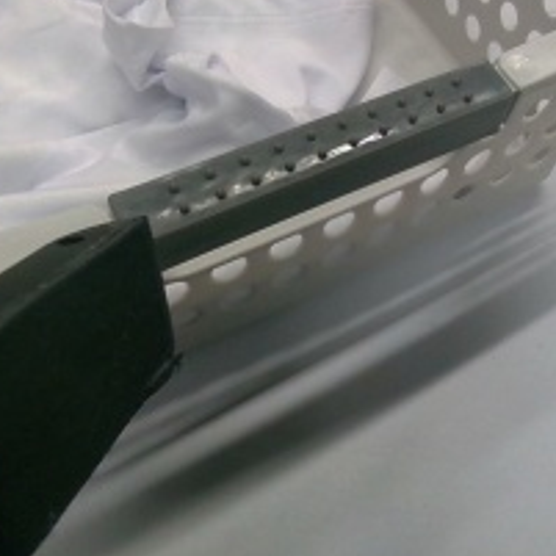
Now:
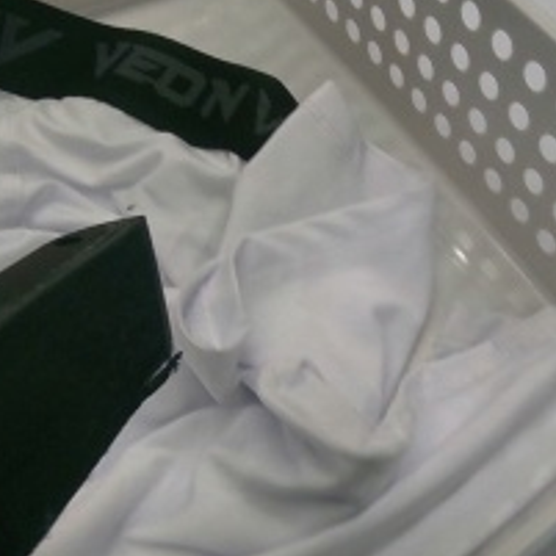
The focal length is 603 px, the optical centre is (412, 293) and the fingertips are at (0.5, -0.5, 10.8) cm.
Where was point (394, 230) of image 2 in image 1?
[331, 8]
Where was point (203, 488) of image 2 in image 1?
[112, 156]
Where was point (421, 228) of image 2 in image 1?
[357, 10]
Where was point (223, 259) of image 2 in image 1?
out of view
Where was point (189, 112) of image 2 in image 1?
out of view
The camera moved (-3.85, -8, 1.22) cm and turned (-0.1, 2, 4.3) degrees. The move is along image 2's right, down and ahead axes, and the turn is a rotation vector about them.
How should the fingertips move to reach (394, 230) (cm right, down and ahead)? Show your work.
Match in image 1: (331, 8)
Lens distortion: small
Corrected for the turn = (331, 8) rotated by (0.1, -2, -4.3) degrees = (288, 13)
Shift in y = 13 - 230 = -217 px
Pixels from centre = 13 - 293 = -280 px
Depth = (focal length × move down - pixels from centre × move ahead) / shift = (603 × (-8) - (-280) × 1.22) / (-217) = (-4824 - (-341.6)) / (-217) = -4482.4 / (-217) = 20.7 cm
Right of the camera = (x - centre x) × depth / focal length = (394 - 412) × 20.7 / 603 = -0.6 cm
Down from the camera = (y - centre y) × depth / focal length = (230 - 293) × 20.7 / 603 = -2.2 cm
Offset = (right, down, depth) - fingertips = (-0.6, -2.2, 20.7) - (0.5, -0.5, 10.8) = (-1.1, -1.7, 9.9) cm
Between the fingers? no
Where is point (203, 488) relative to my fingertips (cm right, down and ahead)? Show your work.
Match in image 1: (112, 156)
Lens distortion: small
Corrected for the turn = (112, 156) rotated by (0.1, -2, -4.3) degrees = (75, 176)
Shift in y = 176 - 488 = -312 px
Pixels from centre = 176 - 293 = -117 px
Depth = (focal length × move down - pixels from centre × move ahead) / shift = (603 × (-8) - (-117) × 1.22) / (-312) = (-4824 - (-142.74)) / (-312) = -4681.26 / (-312) = 15.0 cm
Right of the camera = (x - centre x) × depth / focal length = (203 - 412) × 15.0 / 603 = -5.2 cm
Down from the camera = (y - centre y) × depth / focal length = (488 - 293) × 15.0 / 603 = 4.9 cm
Offset = (right, down, depth) - fingertips = (-5.2, 4.9, 15.0) - (0.5, -0.5, 10.8) = (-5.7, 5.4, 4.2) cm
Between the fingers? no
